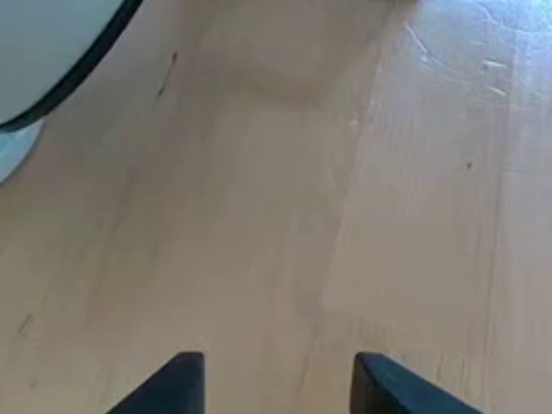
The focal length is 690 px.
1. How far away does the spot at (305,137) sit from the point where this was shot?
About 22.7 cm from the camera.
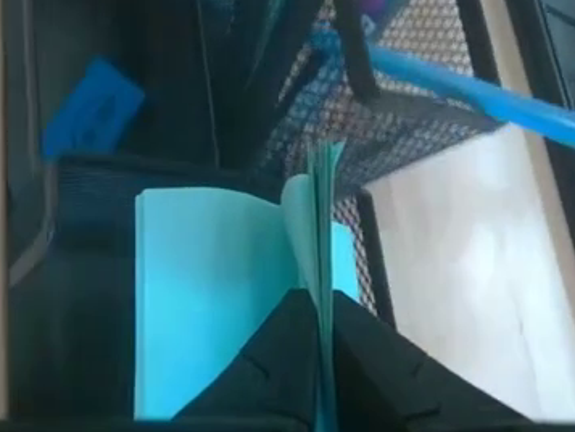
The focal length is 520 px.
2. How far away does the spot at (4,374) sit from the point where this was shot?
About 13.1 cm from the camera.
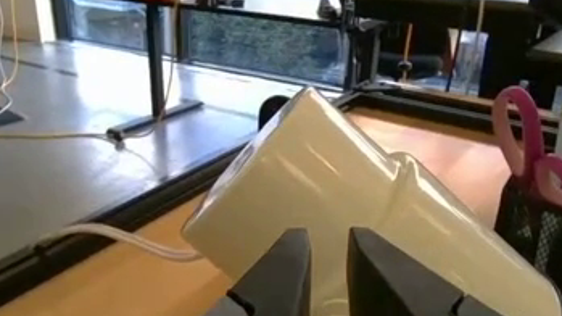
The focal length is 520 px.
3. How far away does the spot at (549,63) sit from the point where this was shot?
About 101.0 cm from the camera.
